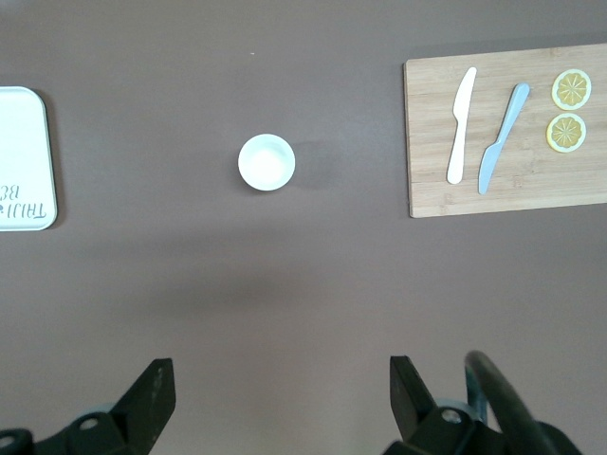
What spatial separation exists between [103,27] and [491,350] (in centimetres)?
80.7

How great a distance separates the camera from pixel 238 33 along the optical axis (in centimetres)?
55.2

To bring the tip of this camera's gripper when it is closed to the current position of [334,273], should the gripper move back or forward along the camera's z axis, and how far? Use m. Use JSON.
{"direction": "forward", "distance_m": 0.437}

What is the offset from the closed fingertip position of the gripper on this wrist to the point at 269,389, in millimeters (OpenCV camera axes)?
(-51, 215, 464)

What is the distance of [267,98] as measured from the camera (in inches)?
22.25

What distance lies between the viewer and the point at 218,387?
2.057 feet

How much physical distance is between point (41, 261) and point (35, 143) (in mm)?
189

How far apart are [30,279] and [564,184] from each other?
875 millimetres

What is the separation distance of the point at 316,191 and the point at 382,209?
0.110 metres

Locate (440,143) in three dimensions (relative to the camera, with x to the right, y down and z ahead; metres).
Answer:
(0.207, -0.131, 0.560)

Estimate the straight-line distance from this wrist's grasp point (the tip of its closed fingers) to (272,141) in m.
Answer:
0.398

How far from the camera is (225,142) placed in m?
0.574

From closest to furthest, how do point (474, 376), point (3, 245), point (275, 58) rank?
point (474, 376) < point (275, 58) < point (3, 245)

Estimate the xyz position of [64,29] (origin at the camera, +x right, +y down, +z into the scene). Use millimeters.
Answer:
(-365, -301, 549)

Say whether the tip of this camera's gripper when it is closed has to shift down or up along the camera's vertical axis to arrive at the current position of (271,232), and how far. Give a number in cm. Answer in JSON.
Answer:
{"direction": "up", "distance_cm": 5.4}

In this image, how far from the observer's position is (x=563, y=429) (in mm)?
640

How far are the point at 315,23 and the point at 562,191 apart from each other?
1.525 ft

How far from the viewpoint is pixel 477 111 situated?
553mm

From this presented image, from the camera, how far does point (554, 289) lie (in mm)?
604

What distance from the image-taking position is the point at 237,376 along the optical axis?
0.624 m

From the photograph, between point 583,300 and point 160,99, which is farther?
point 583,300

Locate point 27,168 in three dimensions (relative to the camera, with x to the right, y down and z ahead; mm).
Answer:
(-439, -96, 575)

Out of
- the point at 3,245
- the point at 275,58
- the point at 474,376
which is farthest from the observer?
the point at 3,245

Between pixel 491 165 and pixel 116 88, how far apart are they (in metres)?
0.591

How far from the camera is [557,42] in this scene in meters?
0.550

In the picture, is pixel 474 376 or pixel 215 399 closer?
pixel 474 376

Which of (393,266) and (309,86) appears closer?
(309,86)
